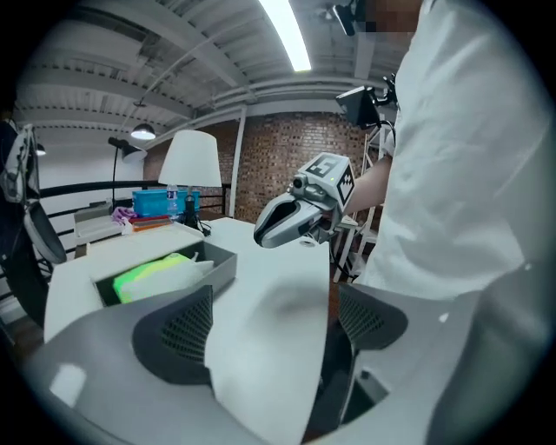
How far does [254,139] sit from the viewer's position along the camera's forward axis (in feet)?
7.519

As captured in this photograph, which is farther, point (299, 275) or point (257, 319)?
point (299, 275)

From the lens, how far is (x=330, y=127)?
6.078 ft

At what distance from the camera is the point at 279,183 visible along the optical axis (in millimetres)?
2265

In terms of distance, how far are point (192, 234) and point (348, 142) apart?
2.433 m

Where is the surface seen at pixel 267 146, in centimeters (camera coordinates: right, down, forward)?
(-20.8, -139.1, 223.1)

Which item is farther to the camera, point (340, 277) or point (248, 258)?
point (340, 277)

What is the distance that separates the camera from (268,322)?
0.610 ft

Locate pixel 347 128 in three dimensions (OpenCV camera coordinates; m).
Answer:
(1.162, -1.560, 1.767)

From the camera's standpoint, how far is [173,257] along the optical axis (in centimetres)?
20.1

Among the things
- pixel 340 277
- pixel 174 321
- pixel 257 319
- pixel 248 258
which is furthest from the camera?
pixel 340 277

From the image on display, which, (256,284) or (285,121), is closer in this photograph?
(256,284)

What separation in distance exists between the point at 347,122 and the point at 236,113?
7.436ft

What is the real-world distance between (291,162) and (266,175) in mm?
511

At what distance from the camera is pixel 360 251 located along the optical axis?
136.8cm

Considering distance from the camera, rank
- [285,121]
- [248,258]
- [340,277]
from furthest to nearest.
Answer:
1. [285,121]
2. [340,277]
3. [248,258]

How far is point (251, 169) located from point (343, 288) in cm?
259.1

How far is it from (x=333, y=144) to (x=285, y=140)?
2.724 feet

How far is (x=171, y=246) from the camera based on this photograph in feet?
0.750

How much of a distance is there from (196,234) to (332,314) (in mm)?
1322

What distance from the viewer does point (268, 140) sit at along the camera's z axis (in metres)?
2.206

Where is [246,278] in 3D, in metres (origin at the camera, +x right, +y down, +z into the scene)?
(-0.076, 0.136, 0.291)

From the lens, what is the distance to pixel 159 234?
0.258m
